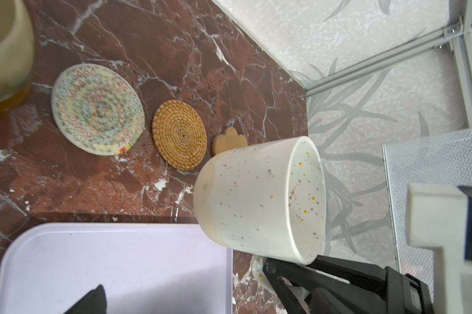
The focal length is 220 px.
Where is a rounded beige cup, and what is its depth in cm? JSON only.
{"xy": [258, 189], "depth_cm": 14.7}
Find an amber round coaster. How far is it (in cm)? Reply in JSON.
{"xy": [180, 133], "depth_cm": 34.7}
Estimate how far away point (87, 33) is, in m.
0.269
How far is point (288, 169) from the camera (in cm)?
13.7
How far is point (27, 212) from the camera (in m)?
0.212
